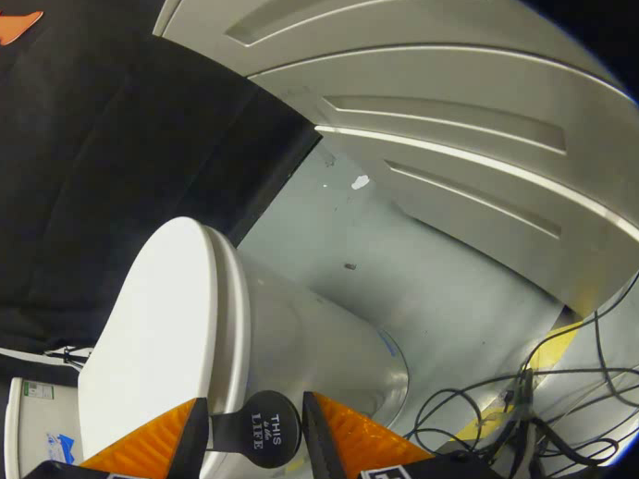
Input: Let me know the depth of the grey panelled door at pixel 437,95. Use cm. Roughly is fine. Reply in plain English.
Output: Estimated at 17 cm.
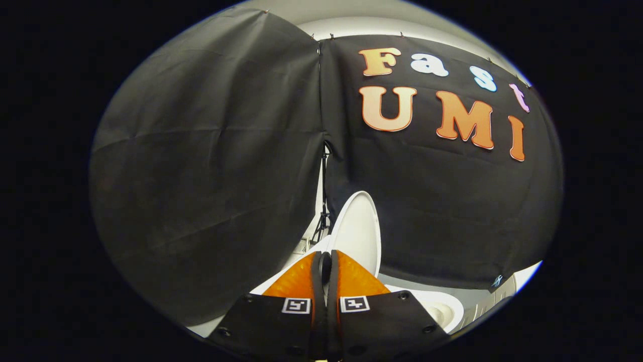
Input: Let me know the depth of the dark tripod stand at pixel 321,221. Use cm. Roughly is fine. Reply in plain English.
Output: Estimated at 140 cm.
